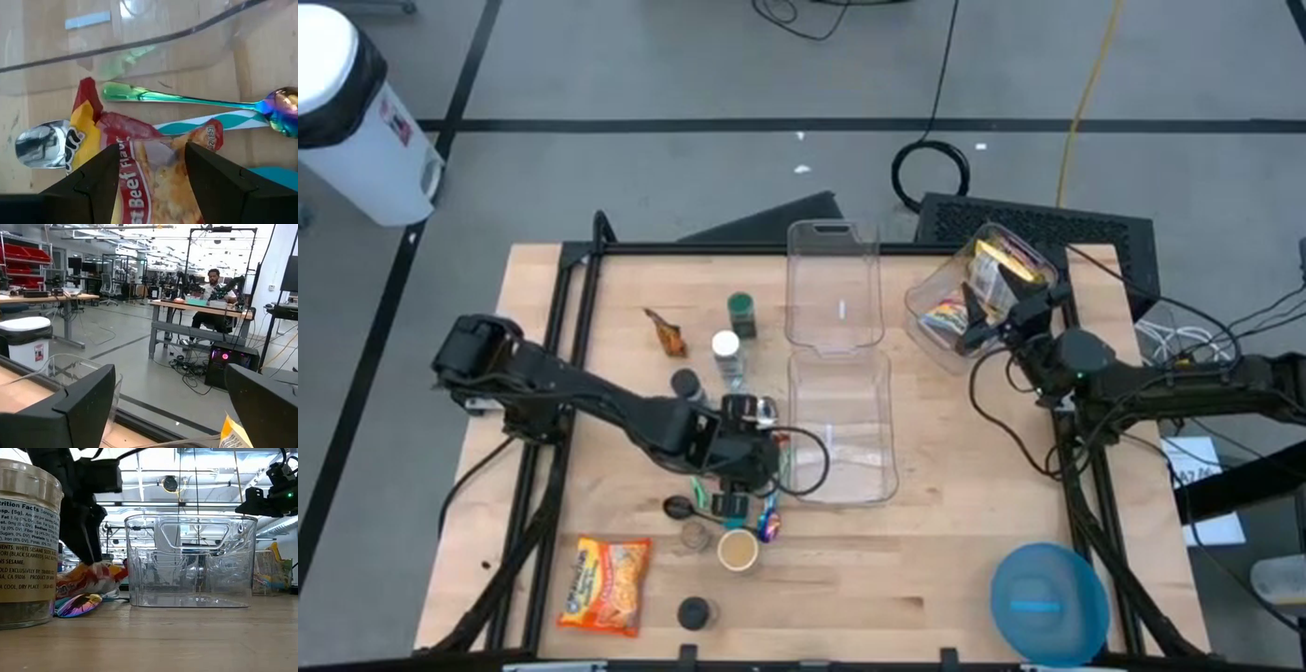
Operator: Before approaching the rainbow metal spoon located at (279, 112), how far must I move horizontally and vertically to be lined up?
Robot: 91mm right; 10mm up
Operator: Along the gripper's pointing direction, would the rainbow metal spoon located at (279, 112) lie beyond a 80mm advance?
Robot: No
